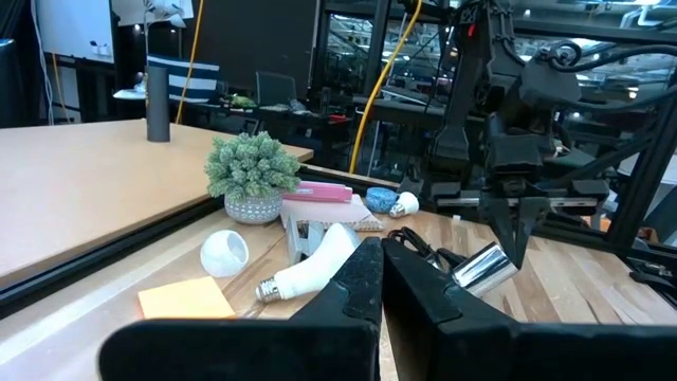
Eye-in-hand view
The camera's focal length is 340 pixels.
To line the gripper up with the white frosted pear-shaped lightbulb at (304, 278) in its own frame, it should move 5.3 cm to the left and 16.4 cm down.
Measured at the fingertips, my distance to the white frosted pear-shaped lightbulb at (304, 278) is 28.7 cm.
